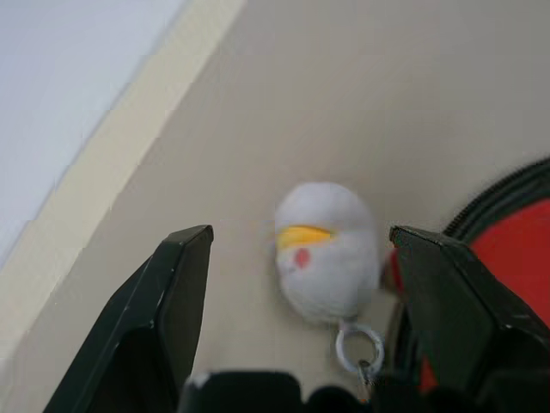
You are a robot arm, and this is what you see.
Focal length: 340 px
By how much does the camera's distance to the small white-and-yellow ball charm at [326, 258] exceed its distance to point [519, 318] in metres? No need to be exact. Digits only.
0.08

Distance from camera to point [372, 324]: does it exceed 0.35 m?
Nope.

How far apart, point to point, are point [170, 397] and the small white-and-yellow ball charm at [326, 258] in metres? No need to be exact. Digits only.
0.09

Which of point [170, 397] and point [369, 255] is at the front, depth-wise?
point [170, 397]

